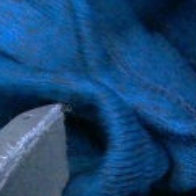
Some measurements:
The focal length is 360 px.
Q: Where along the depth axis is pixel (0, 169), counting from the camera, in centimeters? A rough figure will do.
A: 7 cm
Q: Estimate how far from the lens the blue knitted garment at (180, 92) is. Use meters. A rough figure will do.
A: 0.12 m
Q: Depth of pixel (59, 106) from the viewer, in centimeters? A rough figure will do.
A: 10 cm
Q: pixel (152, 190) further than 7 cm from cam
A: Yes
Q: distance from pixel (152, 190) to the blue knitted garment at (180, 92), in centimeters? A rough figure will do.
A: 3 cm
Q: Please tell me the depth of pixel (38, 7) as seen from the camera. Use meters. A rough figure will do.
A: 0.15 m
